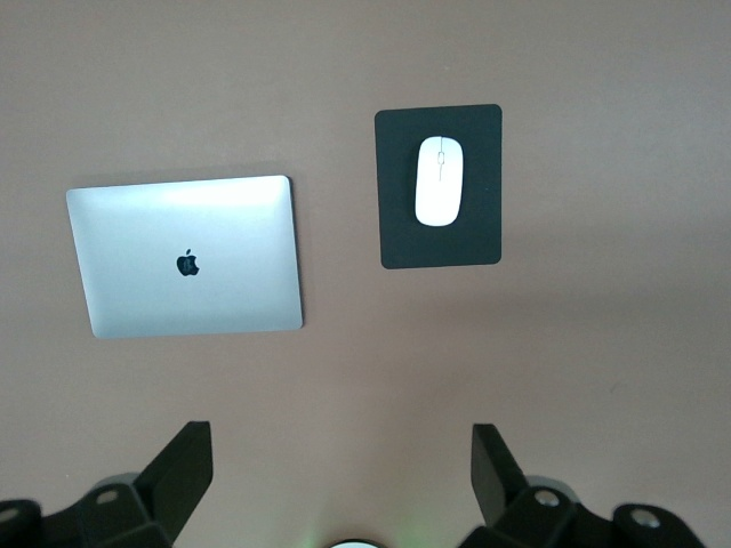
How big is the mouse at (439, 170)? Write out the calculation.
True size ≈ 11.4 cm
Edge pixels: (436, 226), (442, 136)
Apparent size = √((442 - 436)² + (226 - 136)²) = 90 px
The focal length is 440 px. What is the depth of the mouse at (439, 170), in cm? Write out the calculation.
Depth = focal length × true size / apparent size = 440 × 11.4 / 90 = 55.7 cm
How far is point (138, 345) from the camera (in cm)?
64.0
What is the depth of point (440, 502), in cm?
68.7
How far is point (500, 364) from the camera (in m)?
0.640
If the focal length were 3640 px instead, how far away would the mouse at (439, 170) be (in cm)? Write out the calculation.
Depth = focal length × true size / apparent size = 3640 × 11.4 / 90 = 461.1 cm
